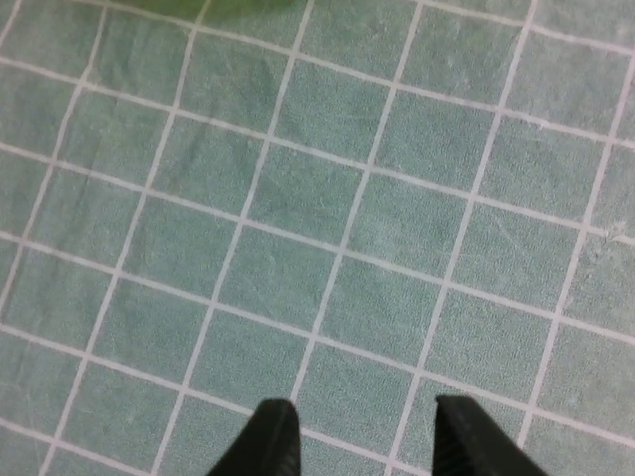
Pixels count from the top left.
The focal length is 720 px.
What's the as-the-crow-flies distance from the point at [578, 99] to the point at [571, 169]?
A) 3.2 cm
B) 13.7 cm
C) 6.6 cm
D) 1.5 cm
A)
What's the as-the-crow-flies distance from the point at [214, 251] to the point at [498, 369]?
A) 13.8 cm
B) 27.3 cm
A)
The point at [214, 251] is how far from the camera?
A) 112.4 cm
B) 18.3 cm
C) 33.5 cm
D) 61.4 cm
C)
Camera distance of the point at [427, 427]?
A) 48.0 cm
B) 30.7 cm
B)
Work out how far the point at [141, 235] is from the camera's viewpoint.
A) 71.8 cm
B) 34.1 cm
B)
